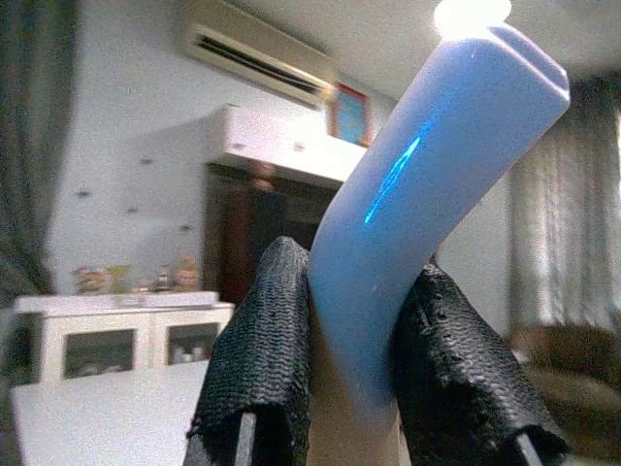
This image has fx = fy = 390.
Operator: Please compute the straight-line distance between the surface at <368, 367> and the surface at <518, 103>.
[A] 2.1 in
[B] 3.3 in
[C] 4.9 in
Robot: [A]
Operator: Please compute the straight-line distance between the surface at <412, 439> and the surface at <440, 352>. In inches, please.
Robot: 0.7 in
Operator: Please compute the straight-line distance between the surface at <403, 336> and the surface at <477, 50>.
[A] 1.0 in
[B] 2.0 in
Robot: [B]
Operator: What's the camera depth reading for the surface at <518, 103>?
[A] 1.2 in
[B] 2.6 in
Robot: [B]
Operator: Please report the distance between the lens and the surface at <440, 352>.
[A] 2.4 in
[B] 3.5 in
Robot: [A]
